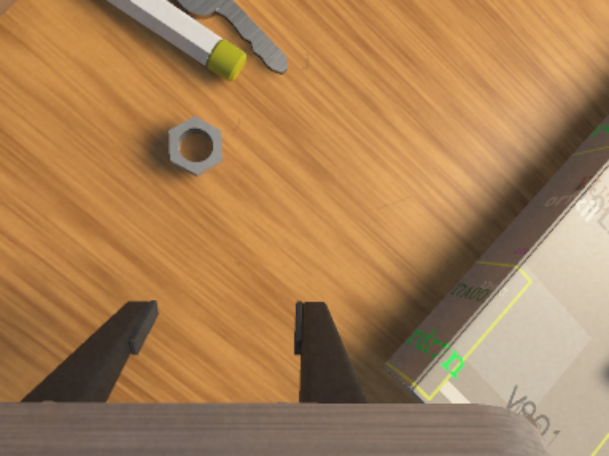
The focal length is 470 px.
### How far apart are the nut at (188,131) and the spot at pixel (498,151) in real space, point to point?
It's about 4.5 in.

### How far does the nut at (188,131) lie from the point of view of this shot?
I'd estimate 5.9 in.

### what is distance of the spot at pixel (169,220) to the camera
That's 6.1 in.

